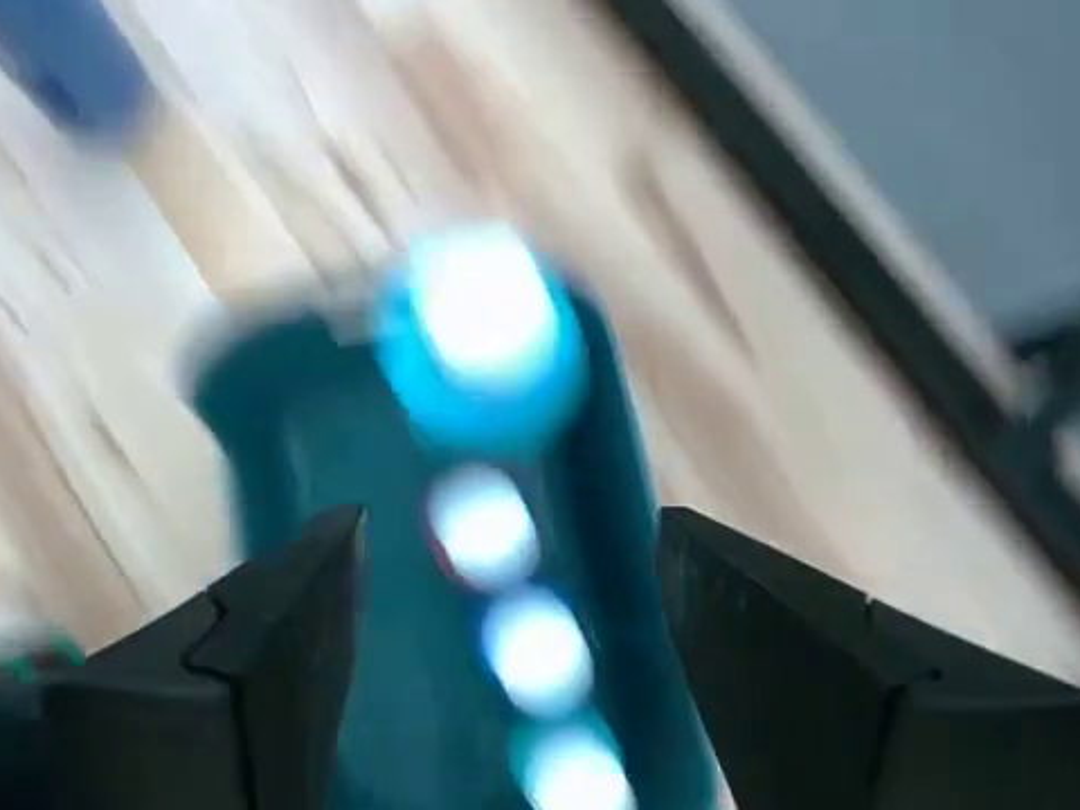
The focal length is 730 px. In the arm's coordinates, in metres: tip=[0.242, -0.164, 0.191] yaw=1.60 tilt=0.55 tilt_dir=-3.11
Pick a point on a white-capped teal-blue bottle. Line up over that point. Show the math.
White-capped teal-blue bottle: pixel (478, 340)
Where the gripper would land: (472, 544)
Error right in the image ~ -0.004 m
Error up in the image ~ 0.040 m
Image right, in the arm's axes = (cos(yaw), sin(yaw)) = (cos(1.60), sin(1.60)) = (-0.029, 1.000)
Image up, in the arm's axes = (-sin(yaw), cos(yaw)) = (-1.000, -0.029)
Move = error right * image right + error up * image up = -0.004 * (-0.029, 1.000) + 0.040 * (-1.000, -0.029) = (-0.040, -0.005) m
Target = tip + move = (0.242, -0.164) + (-0.040, -0.005) = (0.202, -0.169) m
Length of the move = sqrt((-0.040)**2 + (-0.005)**2) = 0.040 m
Lined up before the move (within 0.02 m)? 0.040 >= 0.02, so no
